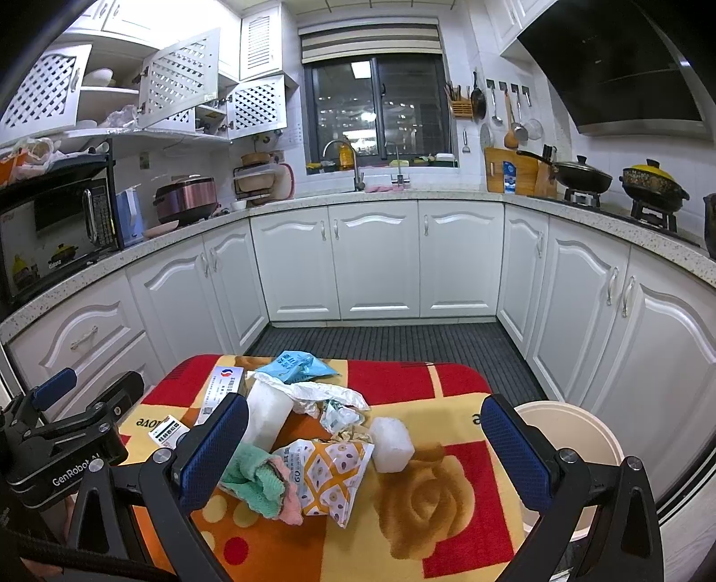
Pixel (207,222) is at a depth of 990 millimeters.
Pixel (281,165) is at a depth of 1687 millimeters.
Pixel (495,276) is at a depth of 1390 millimeters.
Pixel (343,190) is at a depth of 1749 millimeters.
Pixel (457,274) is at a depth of 1415 millimeters.
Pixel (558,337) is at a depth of 815 millimeters.
